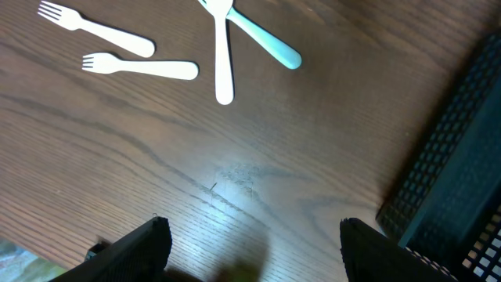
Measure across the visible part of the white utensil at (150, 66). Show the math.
Physical size ≈ 16.0 cm
Endpoints: (82, 61), (198, 70)
Size in pixels = √((198 − 82)² + (70 − 61)²) = 116 px
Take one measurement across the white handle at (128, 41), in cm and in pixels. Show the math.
Physical size ≈ 10.6 cm
Endpoints: (82, 23), (154, 51)
Size in pixels = √((154 − 82)² + (51 − 23)²) = 77 px
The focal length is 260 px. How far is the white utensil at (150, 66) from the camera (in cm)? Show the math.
Distance from the camera = focal length × physical size ÷ size in pixels = 260 × 16.0 ÷ 116 = 35.9 cm
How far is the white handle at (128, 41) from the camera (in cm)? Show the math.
Distance from the camera = focal length × physical size ÷ size in pixels = 260 × 10.6 ÷ 77 = 35.8 cm
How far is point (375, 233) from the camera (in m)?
0.077
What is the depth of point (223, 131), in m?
0.329
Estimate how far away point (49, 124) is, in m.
0.349
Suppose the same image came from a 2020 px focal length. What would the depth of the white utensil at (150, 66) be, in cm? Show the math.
Distance from the camera = focal length × physical size ÷ size in pixels = 2020 × 16.0 ÷ 116 = 278.6 cm
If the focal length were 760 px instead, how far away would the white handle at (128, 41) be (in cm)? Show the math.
Distance from the camera = focal length × physical size ÷ size in pixels = 760 × 10.6 ÷ 77 = 104.6 cm
